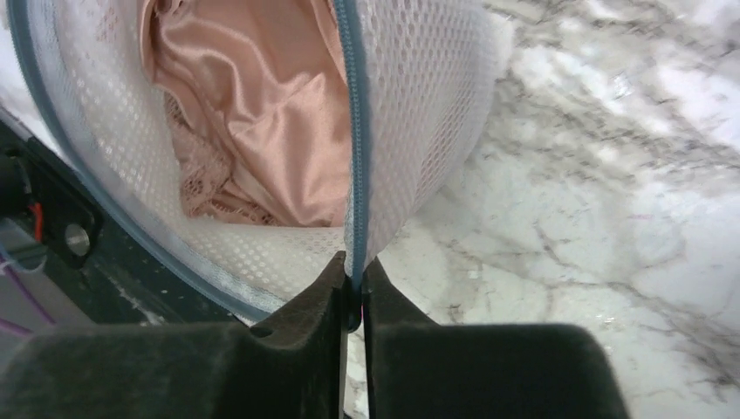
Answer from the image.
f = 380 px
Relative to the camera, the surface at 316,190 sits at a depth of 18.5cm.
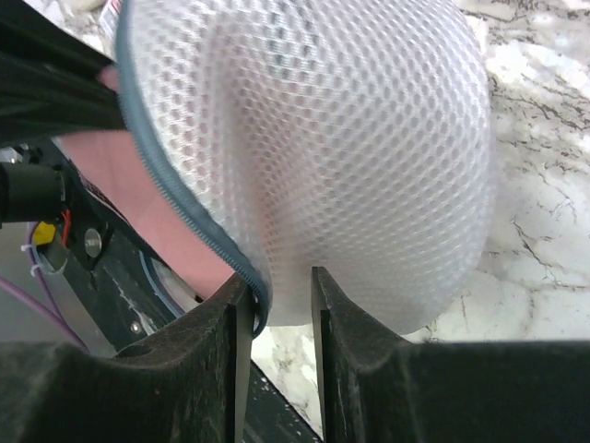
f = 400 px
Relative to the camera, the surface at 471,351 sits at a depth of 3.4cm.
